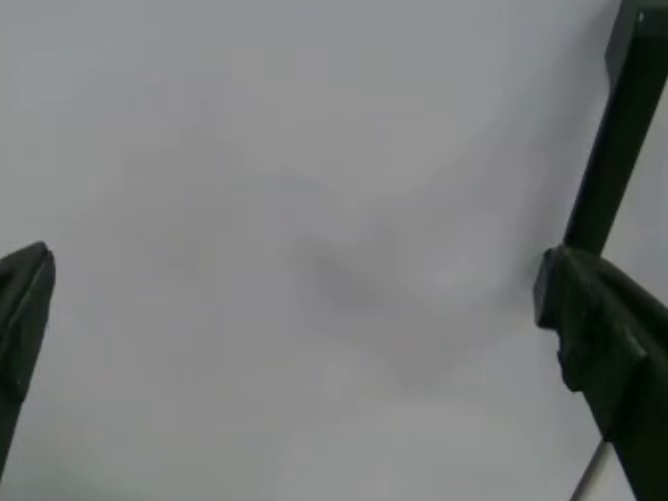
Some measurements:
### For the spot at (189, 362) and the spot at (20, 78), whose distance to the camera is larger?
The spot at (189, 362)

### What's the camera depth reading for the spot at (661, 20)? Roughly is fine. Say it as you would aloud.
Sixteen centimetres

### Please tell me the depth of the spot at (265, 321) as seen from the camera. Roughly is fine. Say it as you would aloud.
Twenty-seven centimetres

